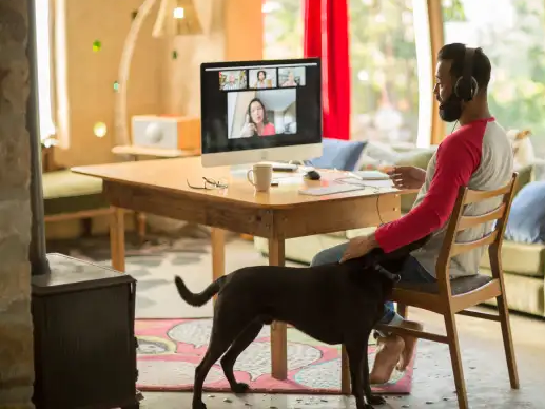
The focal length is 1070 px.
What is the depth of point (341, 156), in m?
6.344
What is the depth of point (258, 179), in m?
4.418
